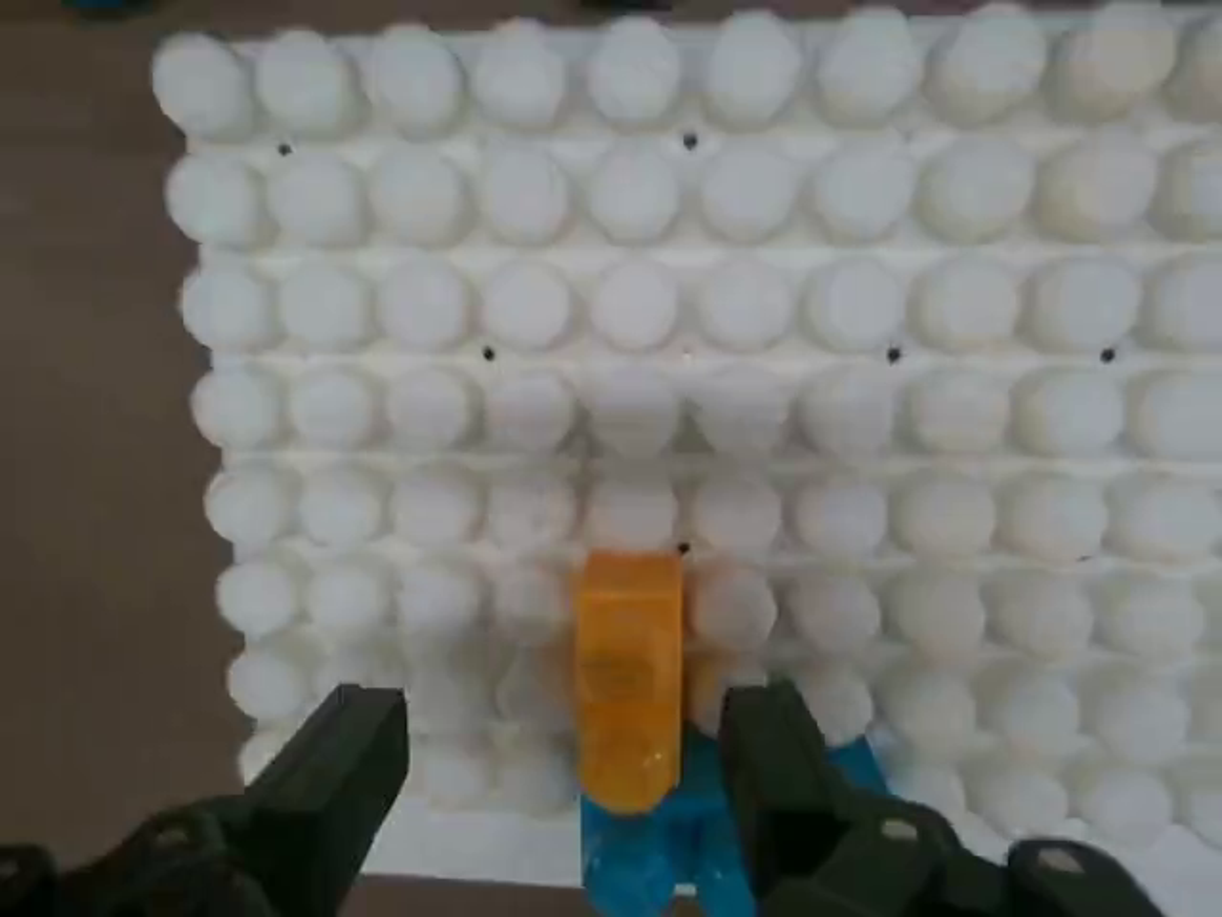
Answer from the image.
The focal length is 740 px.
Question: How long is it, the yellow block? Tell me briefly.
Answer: Looks like 7 centimetres.

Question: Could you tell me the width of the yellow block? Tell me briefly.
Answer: Close to 3 centimetres.

